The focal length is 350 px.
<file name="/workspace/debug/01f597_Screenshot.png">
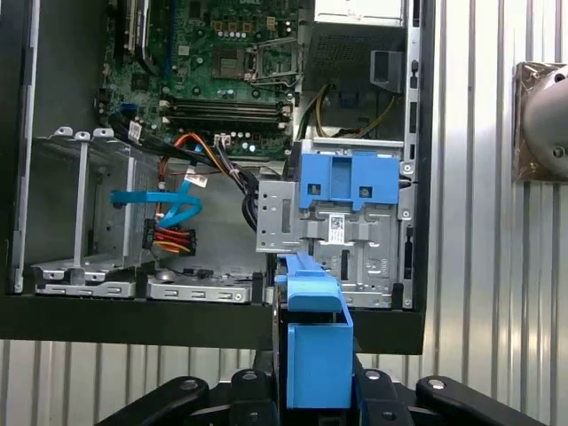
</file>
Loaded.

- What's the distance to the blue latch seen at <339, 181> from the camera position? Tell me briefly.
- The blue latch seen at <339, 181> sits about 29 cm away.
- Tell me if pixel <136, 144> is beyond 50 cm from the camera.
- no
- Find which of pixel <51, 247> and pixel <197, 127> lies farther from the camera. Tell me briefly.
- Pixel <197, 127> is farther.
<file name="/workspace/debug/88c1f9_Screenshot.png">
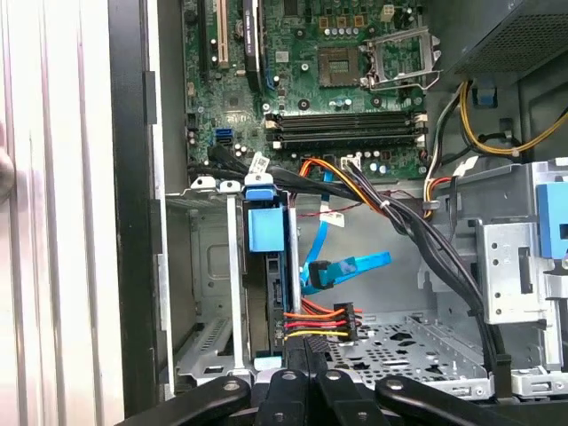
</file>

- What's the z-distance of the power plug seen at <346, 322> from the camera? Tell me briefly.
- Its depth is about 22 cm.
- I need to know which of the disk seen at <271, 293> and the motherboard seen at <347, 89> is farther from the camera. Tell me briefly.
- The more distant is the motherboard.
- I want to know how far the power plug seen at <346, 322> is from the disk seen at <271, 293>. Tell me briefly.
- Best guess: 5 cm.
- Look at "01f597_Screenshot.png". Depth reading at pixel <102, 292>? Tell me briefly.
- Roughly 28 cm.
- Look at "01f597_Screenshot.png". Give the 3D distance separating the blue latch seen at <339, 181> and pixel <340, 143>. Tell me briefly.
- The distance is about 3 cm.
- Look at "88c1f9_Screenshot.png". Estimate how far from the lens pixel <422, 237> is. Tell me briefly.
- Roughly 27 cm from the viewpoint.
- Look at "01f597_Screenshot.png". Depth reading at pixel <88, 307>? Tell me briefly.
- Looks like 28 cm.
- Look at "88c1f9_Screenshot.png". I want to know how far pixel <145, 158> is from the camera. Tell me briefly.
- 20 cm or so.
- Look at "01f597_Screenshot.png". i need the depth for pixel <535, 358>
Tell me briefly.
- The camera is 46 cm from pixel <535, 358>.
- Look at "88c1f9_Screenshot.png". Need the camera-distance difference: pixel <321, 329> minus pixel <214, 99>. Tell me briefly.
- I'd say -14 cm.
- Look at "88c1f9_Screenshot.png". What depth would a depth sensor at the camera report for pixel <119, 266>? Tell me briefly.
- Pixel <119, 266> sits about 20 cm away.
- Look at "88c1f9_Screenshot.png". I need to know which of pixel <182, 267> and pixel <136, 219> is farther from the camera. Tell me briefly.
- Pixel <182, 267> sits farther back.
